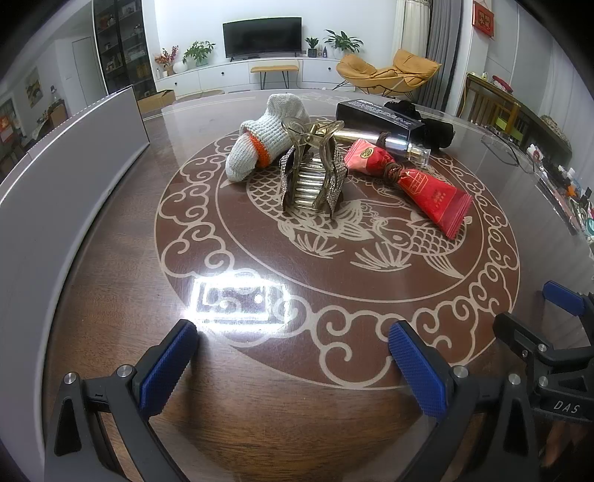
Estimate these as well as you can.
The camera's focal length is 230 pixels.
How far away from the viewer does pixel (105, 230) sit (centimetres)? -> 16.3 centimetres
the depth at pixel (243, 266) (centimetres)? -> 13.9 centimetres
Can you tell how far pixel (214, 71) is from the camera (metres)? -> 1.905 metres
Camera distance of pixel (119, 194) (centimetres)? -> 19.3 centimetres
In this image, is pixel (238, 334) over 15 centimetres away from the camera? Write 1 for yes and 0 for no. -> 0
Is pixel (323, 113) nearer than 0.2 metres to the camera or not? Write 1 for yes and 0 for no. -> 0
